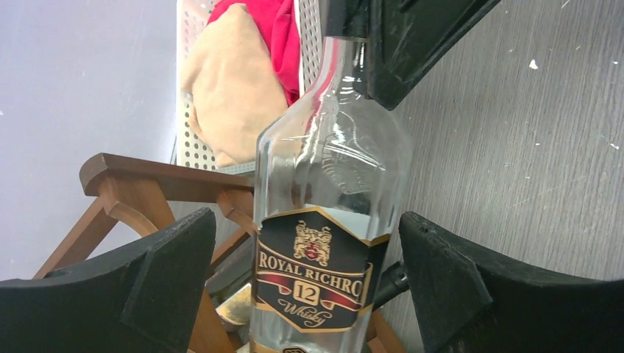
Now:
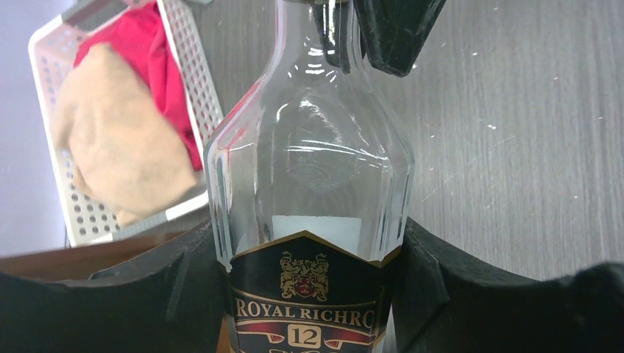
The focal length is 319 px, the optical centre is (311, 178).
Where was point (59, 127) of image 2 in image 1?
[188, 72]
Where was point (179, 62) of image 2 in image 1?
[300, 29]
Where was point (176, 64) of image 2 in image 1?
[297, 30]
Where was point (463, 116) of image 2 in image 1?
[581, 130]
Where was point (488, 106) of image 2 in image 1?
[616, 123]
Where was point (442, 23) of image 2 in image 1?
[583, 25]
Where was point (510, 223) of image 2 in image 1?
[608, 255]
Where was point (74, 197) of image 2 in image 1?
[187, 134]
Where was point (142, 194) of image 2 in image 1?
[242, 142]
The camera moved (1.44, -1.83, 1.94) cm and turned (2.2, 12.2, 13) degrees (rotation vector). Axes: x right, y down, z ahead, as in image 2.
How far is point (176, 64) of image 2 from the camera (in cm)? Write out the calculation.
Match in image 1: (297, 30)
Lens distortion: small
With the camera's turn undone = (297, 30) rotated by (-2.2, -12.2, -13) degrees = (196, 53)
Parallax in x = 196 − 176 = 20 px
Pixels from centre = 196 − 311 = -115 px
Depth = (focal length × move right − pixels from centre × move ahead) / parallax = (319 × 1.44 − (-115) × 1.94) / 20 = (459.36 − (-223.1)) / 20 = 682.46 / 20 = 34.1 cm
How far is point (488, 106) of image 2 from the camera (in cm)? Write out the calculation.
Match in image 1: (616, 123)
Lens distortion: small
With the camera's turn undone = (616, 123) rotated by (-2.2, -12.2, -13) degrees = (490, 93)
Parallax in y = 93 − 106 = -13 px
Pixels from centre = 93 − 178 = -85 px
Depth = (focal length × move down − pixels from centre × move ahead) / parallax = (319 × (-1.83) − (-85) × 1.94) / (-13) = (-583.77 − (-164.9)) / (-13) = -418.87 / (-13) = 32.2 cm
